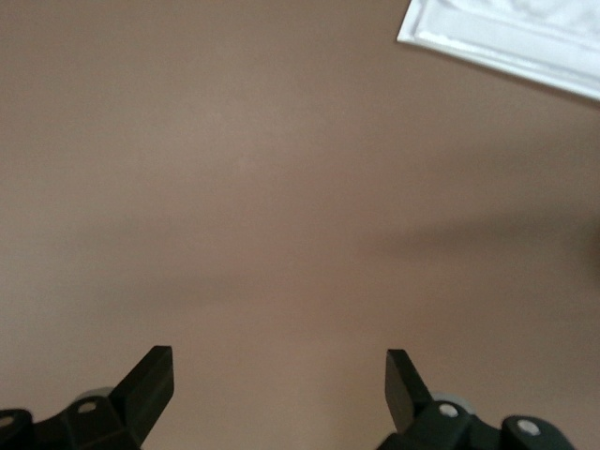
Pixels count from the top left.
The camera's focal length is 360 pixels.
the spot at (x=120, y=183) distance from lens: 472mm.
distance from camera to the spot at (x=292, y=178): 431mm.
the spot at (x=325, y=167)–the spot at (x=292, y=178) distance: 41mm.
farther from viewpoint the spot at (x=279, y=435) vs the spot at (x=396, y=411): The spot at (x=279, y=435).
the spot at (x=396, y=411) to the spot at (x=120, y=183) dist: 454mm.
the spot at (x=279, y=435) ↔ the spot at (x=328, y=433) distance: 73mm.
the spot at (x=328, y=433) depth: 515mm.
